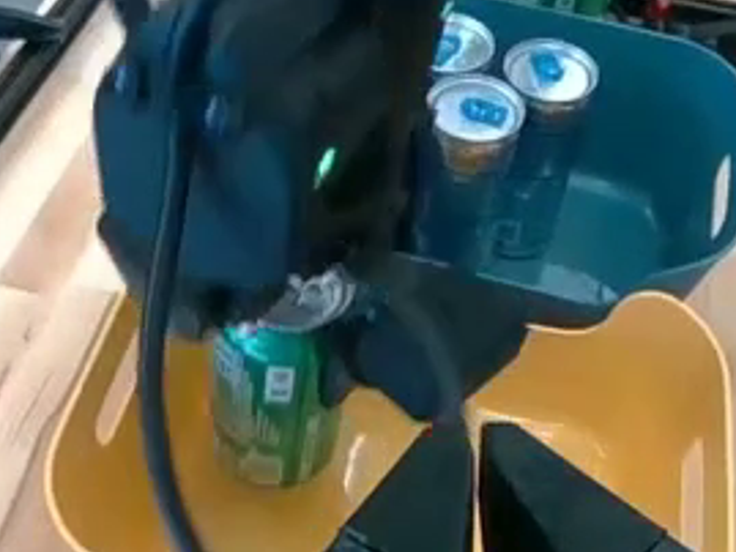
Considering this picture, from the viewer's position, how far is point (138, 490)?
16.58 inches

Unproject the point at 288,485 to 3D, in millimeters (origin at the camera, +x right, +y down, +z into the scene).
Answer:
(-41, 110, 463)

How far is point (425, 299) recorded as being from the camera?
310mm

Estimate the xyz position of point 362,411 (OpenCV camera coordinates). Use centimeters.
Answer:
(-0.3, 7.6, 49.8)

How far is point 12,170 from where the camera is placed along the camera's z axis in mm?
607

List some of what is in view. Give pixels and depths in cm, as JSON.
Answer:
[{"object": "upright green can", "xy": [274, 389], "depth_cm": 39.6}]

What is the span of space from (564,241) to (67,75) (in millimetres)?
384

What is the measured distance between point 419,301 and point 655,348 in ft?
0.56

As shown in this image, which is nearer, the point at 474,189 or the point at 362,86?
the point at 362,86

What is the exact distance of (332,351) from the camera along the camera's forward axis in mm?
348

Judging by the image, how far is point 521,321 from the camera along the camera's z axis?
1.064 ft

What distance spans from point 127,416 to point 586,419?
0.24 m

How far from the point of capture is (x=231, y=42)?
0.20 metres

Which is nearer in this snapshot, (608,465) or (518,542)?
(518,542)

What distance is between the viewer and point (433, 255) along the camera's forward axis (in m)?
0.53

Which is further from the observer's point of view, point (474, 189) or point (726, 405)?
point (474, 189)

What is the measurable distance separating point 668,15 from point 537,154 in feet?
1.01

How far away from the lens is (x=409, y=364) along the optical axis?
301 mm
